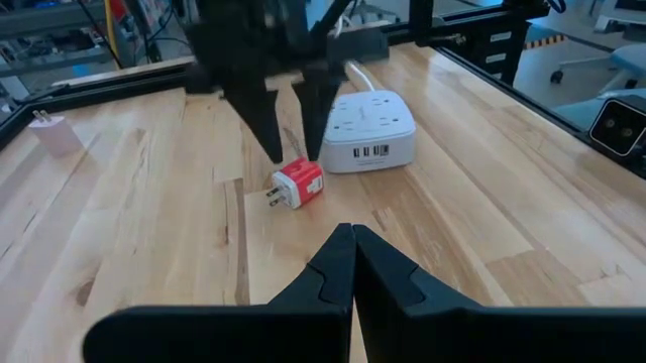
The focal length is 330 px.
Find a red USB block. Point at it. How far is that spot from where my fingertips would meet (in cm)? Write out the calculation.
Where the fingertips would meet: pixel (356, 241), depth ≈ 11.0 cm
Red USB block: pixel (297, 180), depth ≈ 31.4 cm
Ahead = object depth − fingertip depth = 31.4 − 11.0 = 20.4 cm
Right of the fingertips ≈ -3.7 cm
Down from the fingertips ≈ -2.2 cm
Distance = √(ahead² + right² + down²) = √(20.4² + (-3.7)² + (-2.2)²) = 20.8 cm
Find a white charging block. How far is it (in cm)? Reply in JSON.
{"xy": [368, 140], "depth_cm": 34.1}
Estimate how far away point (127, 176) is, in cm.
39.4
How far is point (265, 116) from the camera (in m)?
0.287
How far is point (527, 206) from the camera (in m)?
0.308
